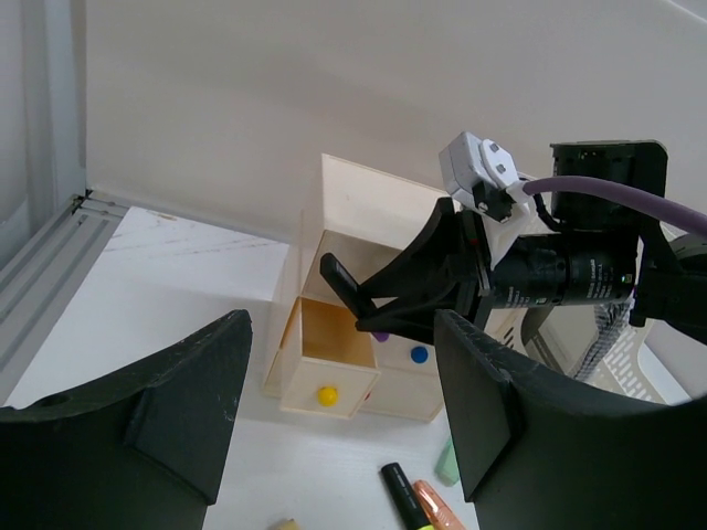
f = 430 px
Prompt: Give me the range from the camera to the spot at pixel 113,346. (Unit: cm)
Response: The depth is 48.7 centimeters.

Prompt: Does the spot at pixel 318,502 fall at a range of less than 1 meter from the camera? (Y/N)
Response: Y

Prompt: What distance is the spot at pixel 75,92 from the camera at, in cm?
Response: It's about 67.1 centimeters away.

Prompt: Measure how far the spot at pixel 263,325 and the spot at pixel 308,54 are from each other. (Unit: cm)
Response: Just about 39.0 centimeters.

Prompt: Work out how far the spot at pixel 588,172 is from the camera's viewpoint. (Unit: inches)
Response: Around 11.2 inches.

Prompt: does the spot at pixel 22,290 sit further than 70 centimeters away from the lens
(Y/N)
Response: N

